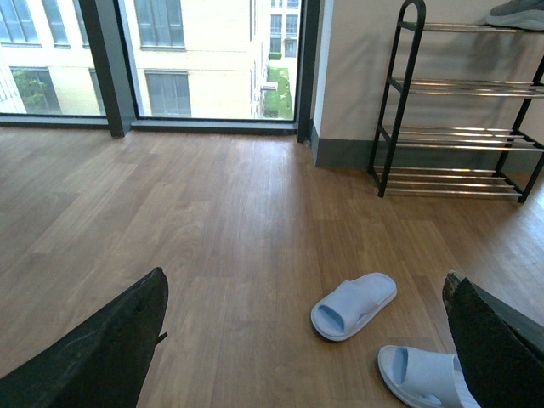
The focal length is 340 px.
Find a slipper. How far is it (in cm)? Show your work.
Position in the image: (346, 309)
Endpoints: (338, 285), (368, 321)
Size in pixels = √((368 - 338)² + (321 - 285)²) = 47 px
Actual size ≈ 9.0 cm
Distance from the camera = focal length × actual size / size in pixels = 340 × 9.0 / 47 = 65.1 cm
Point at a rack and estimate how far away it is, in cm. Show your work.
Position in the image: (461, 182)
Endpoints: (383, 94), (521, 122)
Size in pixels = √((521 - 383)² + (122 - 94)²) = 141 px
Actual size ≈ 50.3 cm
Distance from the camera = focal length × actual size / size in pixels = 340 × 50.3 / 141 = 121.3 cm
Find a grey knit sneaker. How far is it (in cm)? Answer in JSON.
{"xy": [524, 14], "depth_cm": 91.4}
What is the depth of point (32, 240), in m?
0.928
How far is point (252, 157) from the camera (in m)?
1.409
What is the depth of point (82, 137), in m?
1.606
